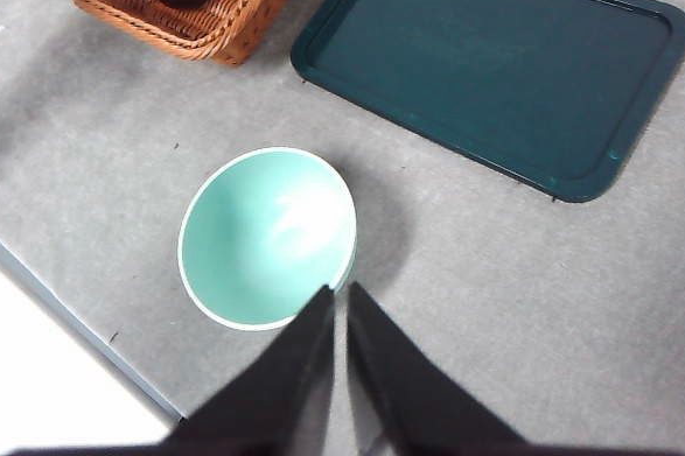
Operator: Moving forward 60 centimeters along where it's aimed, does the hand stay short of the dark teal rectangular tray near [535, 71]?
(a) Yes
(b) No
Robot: (b) No
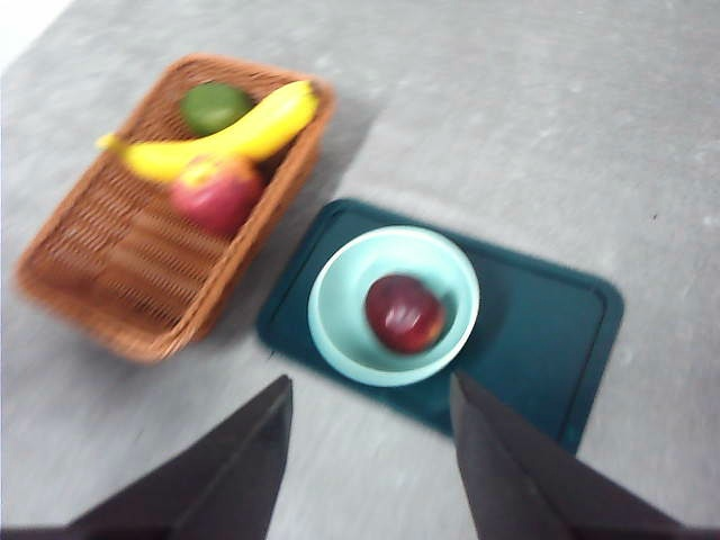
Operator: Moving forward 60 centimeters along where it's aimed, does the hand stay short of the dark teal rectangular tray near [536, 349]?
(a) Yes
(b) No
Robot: (b) No
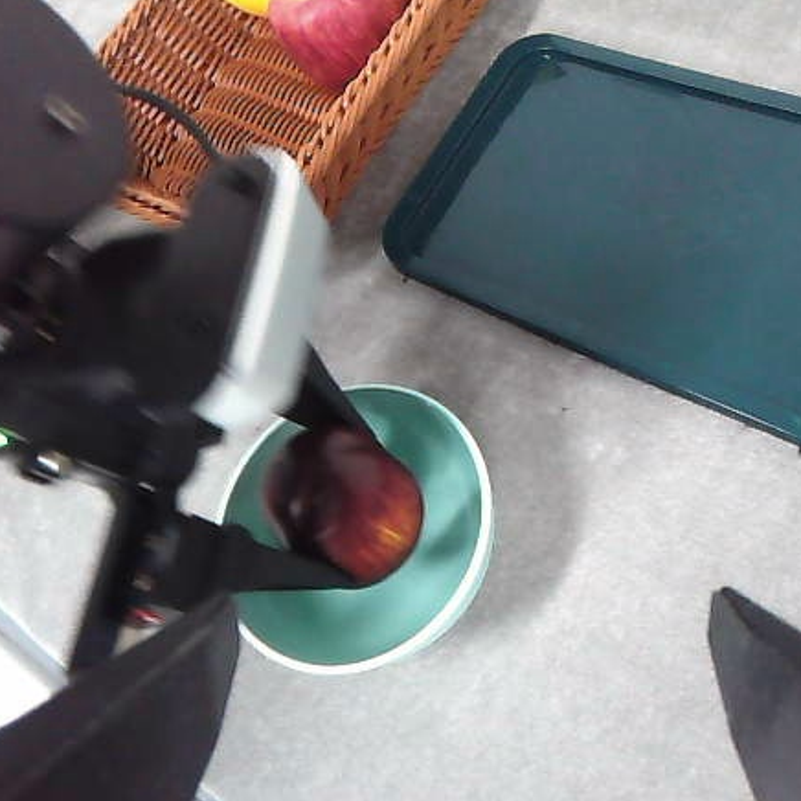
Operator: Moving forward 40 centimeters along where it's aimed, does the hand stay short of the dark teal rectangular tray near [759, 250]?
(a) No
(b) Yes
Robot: (a) No
